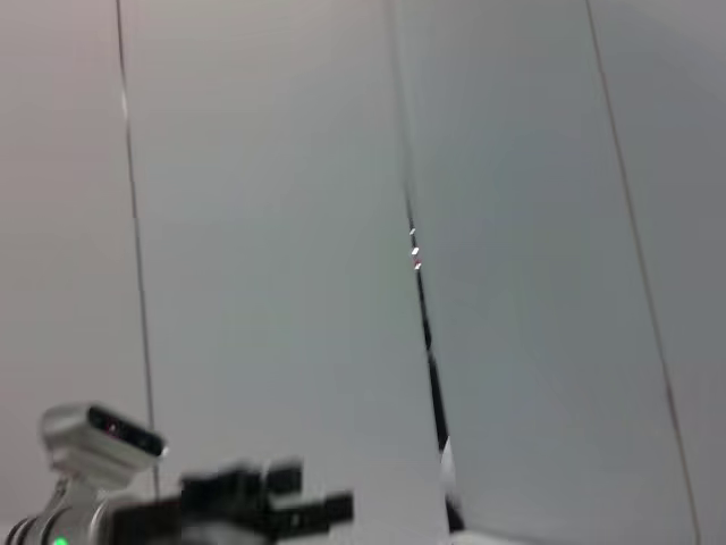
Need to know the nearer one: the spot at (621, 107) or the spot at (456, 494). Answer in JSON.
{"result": "spot at (621, 107)"}
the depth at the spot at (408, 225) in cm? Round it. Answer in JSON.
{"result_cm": 108}
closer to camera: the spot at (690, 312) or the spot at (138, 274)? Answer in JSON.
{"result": "spot at (690, 312)"}
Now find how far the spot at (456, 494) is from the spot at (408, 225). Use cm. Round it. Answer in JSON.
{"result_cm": 41}
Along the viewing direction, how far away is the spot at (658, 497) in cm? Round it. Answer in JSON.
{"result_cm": 72}
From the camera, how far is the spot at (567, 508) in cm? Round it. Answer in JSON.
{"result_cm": 84}
